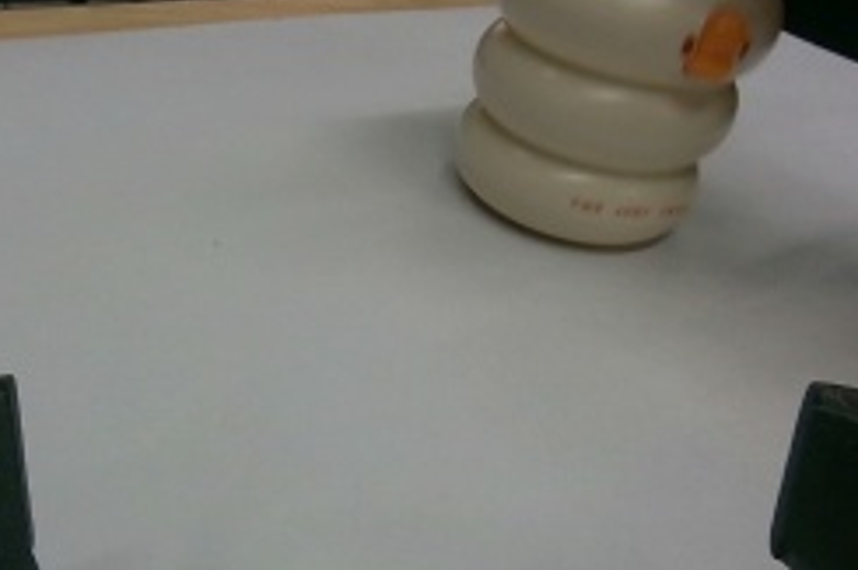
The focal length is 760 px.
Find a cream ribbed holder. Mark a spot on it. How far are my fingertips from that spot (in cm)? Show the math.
Where the fingertips would meet: pixel (393, 429), depth ≈ 11.4 cm
Cream ribbed holder: pixel (621, 47), depth ≈ 25.0 cm
Forward = object depth − fingertip depth = 25.0 − 11.4 = 13.6 cm
Right of the fingertips ≈ 8.7 cm
Down from the fingertips ≈ -11.7 cm
Distance = √(forward² + right² + down²) = √(13.6² + 8.7² + (-11.7)²) = 19.9 cm
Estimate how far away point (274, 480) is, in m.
0.197
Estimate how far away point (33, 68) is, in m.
0.357
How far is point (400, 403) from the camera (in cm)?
22.5
